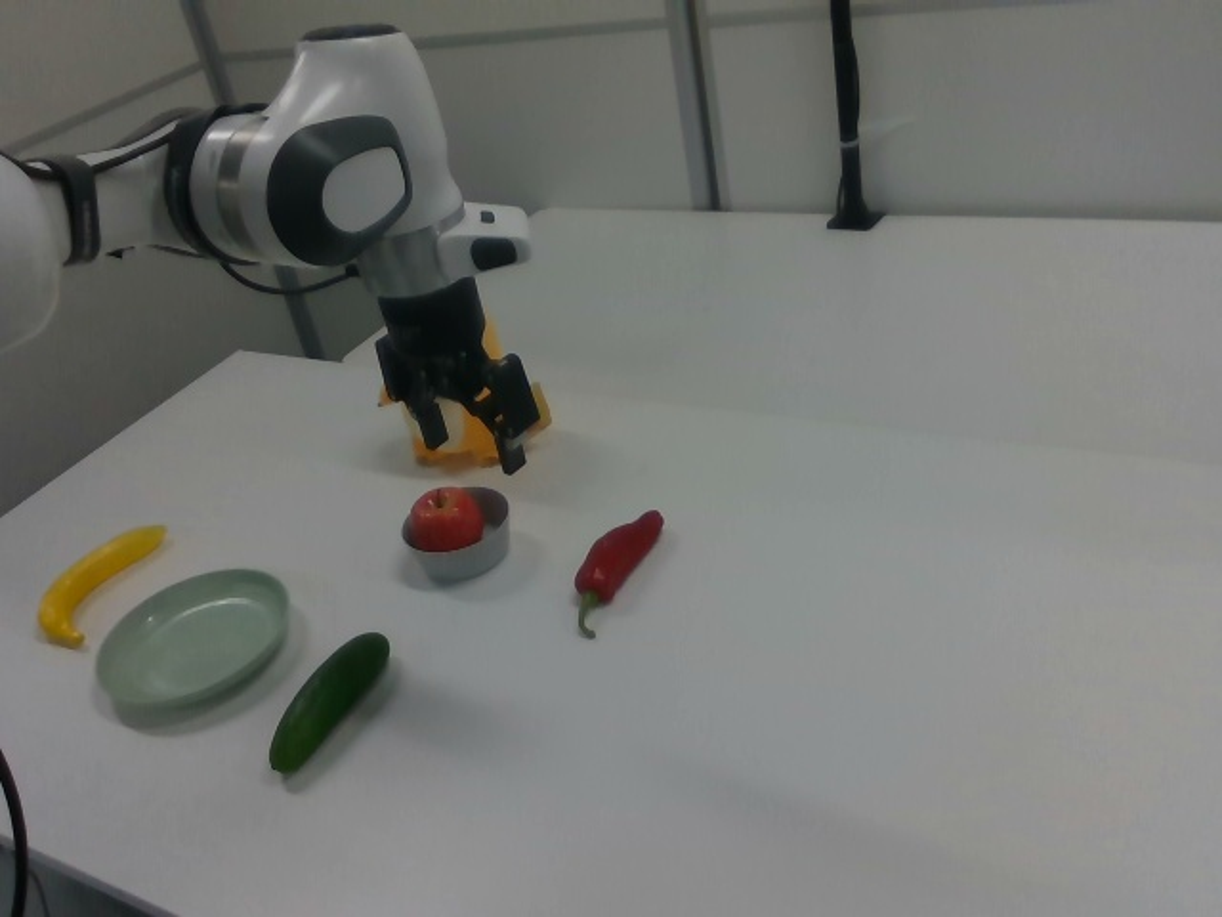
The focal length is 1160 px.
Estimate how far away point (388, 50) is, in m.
0.76
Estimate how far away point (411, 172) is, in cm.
79.0
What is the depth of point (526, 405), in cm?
89.5
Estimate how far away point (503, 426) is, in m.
0.90
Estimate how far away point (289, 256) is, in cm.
73.6
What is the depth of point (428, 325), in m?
0.86
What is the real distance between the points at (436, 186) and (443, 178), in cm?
1.1
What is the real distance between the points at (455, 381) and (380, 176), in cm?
19.5
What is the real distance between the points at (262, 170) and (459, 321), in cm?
19.9
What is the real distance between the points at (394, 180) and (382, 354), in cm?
21.6
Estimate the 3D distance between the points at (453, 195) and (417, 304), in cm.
8.3
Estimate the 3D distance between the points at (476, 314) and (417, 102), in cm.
16.5
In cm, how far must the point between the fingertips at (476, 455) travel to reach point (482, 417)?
6.9
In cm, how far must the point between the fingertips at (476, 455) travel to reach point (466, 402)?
7.8
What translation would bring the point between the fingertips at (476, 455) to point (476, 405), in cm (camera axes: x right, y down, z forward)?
0.8, -3.8, -6.8
